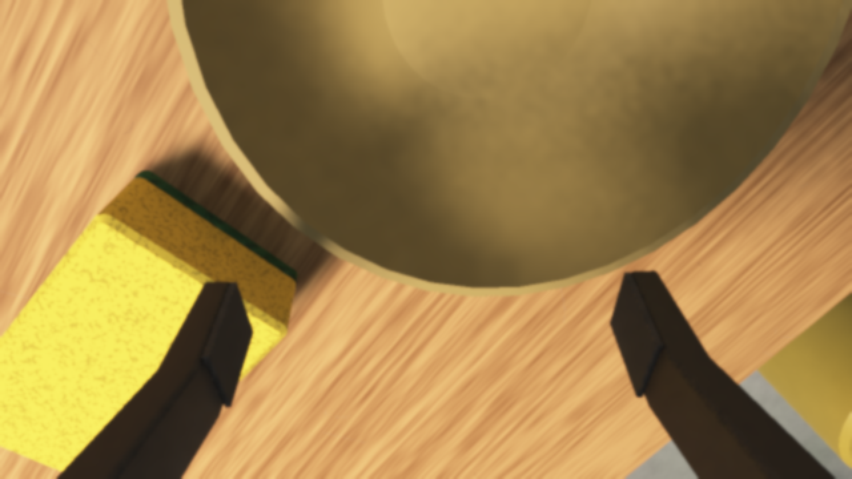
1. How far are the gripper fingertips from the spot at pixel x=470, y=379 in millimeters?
About 133 millimeters.
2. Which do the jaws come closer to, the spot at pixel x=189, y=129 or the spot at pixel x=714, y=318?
The spot at pixel x=189, y=129.
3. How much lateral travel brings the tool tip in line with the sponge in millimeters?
93 millimeters to the left.
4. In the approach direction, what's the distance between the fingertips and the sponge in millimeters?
About 28 millimeters.
